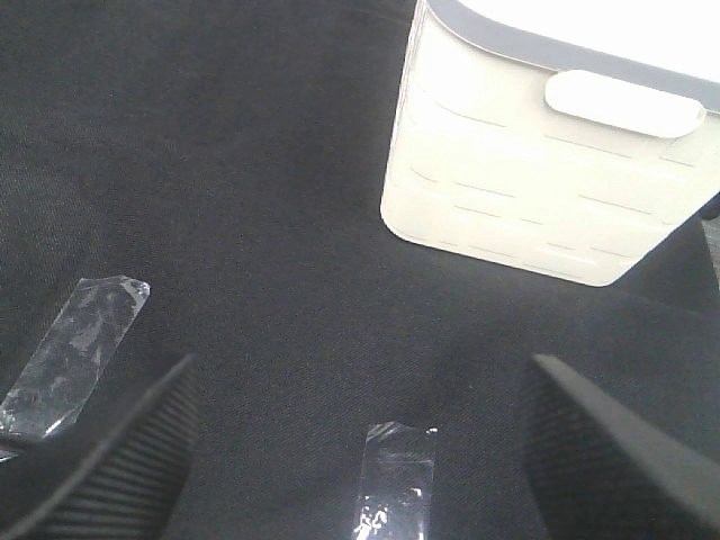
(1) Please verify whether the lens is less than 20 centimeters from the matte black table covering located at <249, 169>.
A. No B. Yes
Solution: A. No
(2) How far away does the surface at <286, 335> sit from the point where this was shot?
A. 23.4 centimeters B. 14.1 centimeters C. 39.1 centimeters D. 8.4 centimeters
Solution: C. 39.1 centimeters
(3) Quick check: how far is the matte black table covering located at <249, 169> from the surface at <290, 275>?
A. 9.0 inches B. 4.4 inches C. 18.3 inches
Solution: B. 4.4 inches
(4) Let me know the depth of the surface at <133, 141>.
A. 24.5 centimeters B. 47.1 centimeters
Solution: B. 47.1 centimeters
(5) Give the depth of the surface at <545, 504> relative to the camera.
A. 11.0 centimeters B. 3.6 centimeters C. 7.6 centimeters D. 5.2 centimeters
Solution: A. 11.0 centimeters
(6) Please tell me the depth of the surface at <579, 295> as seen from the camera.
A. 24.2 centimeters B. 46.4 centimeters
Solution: B. 46.4 centimeters
